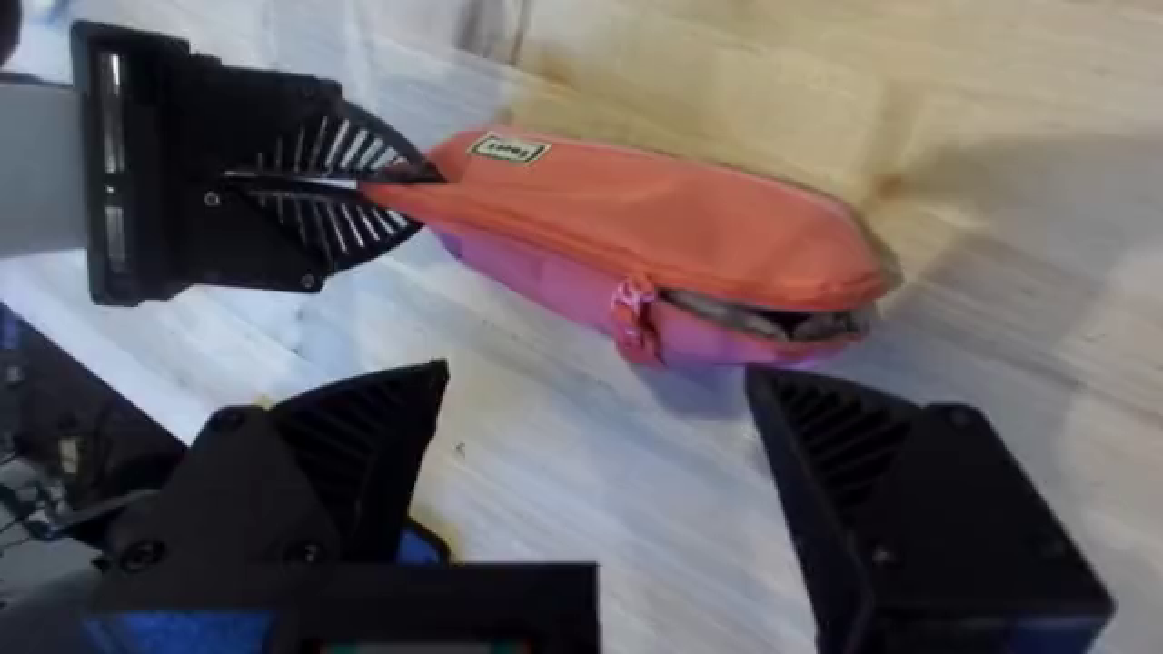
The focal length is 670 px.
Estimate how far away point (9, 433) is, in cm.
256.1
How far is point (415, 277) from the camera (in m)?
0.408
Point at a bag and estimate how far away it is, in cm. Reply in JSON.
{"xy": [696, 257], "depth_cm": 23.5}
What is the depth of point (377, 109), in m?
0.402
